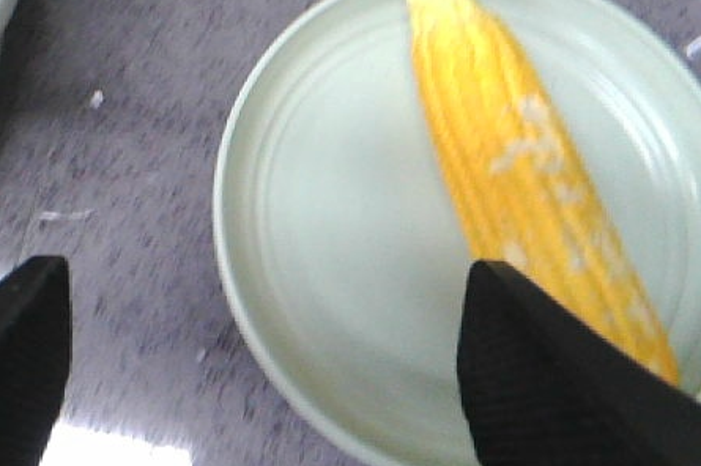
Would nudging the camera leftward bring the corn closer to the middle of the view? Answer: no
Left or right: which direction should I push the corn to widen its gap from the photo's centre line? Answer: right
